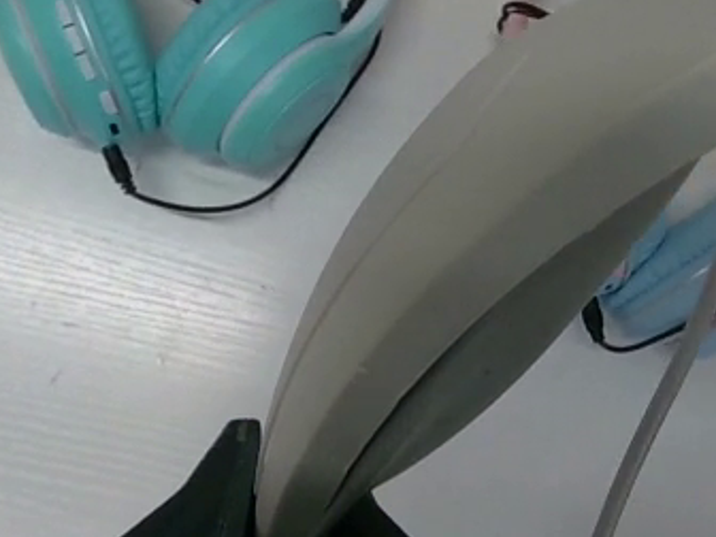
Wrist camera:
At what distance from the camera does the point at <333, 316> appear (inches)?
I'd say 3.5 inches.
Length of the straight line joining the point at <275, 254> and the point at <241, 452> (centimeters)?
They're about 27.5 centimeters apart.
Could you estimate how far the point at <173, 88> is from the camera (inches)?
About 13.1 inches from the camera.
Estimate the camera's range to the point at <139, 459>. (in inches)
Estimated at 15.1 inches.
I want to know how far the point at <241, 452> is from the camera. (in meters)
The camera is 0.123 meters from the point at <241, 452>.
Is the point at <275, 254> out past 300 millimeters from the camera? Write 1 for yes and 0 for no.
1
